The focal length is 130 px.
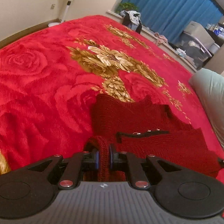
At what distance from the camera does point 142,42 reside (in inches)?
43.49

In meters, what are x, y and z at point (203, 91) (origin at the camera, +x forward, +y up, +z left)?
(0.916, 0.185, -0.808)

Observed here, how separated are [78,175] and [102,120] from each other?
210 millimetres

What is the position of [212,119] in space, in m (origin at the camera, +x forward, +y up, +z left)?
(0.810, -0.055, -0.820)

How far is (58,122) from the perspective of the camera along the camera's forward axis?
0.237 meters

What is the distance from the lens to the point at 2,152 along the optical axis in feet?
0.482

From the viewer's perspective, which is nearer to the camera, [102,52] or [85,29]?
[102,52]

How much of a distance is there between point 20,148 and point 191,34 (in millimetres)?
2734

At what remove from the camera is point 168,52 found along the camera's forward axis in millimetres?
1844

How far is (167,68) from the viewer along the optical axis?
3.114 feet

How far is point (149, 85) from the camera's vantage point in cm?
53.7

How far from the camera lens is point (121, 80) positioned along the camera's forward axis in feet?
1.469

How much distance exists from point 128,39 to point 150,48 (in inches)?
12.50

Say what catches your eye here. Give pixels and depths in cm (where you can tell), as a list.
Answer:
- red floral blanket (30,89): 24.3 cm
- small dark red knitted garment (135,118)
- pale green pillow (222,107)

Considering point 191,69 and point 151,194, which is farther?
point 191,69

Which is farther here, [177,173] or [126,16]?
[126,16]

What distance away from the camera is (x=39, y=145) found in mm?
190

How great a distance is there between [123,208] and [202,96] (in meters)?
1.198
